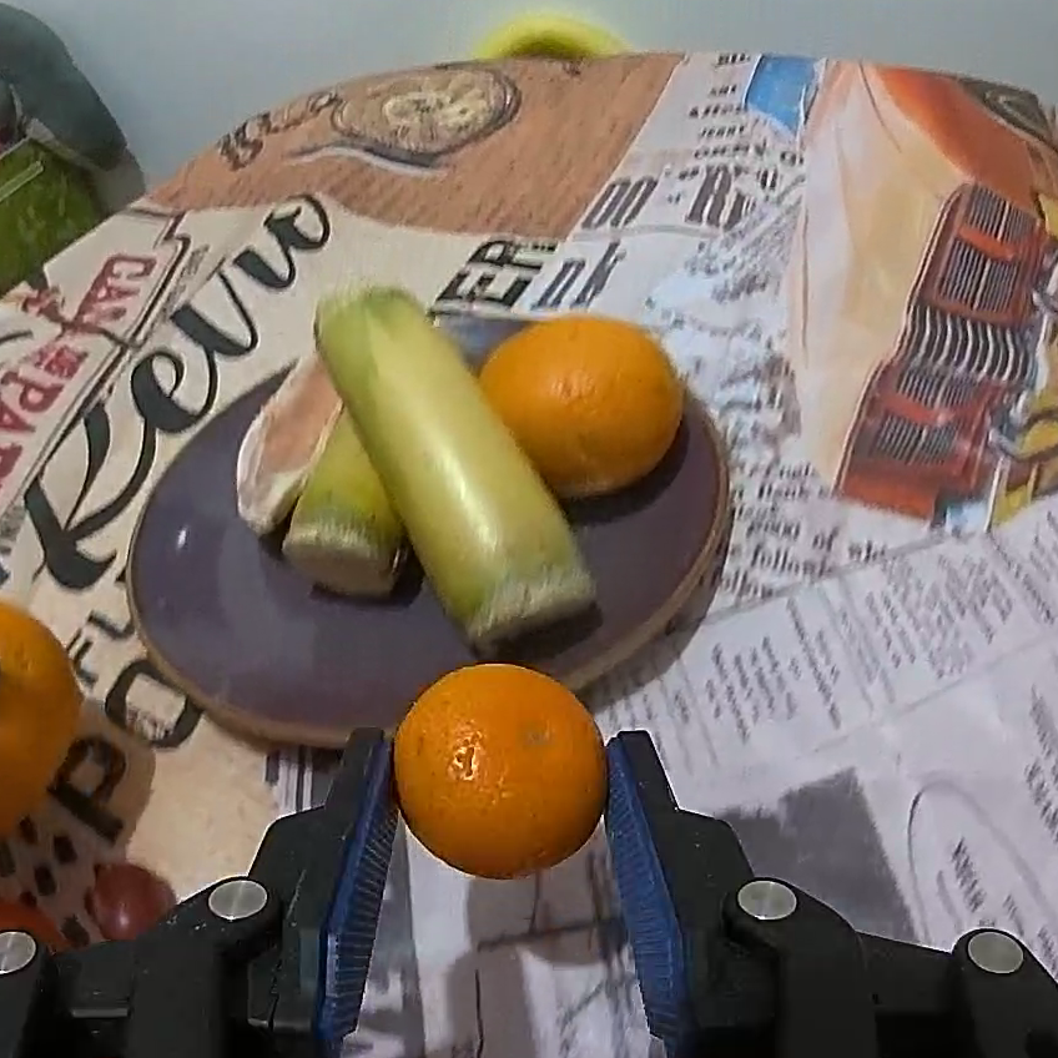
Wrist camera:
- quick depth q: does the dark purple plate @ (290, 663) need to go farther from the cam or closer to the cam to get to the orange @ (498, 746)?
- Closer
- Compared with the dark purple plate @ (290, 663), which side is the orange @ (498, 746) on in the image, left or right?
- Right
- What horizontal direction, left or right, takes the newspaper-print cloth @ (1011, 656) to the dark purple plate @ (290, 663) in this picture?
- Left
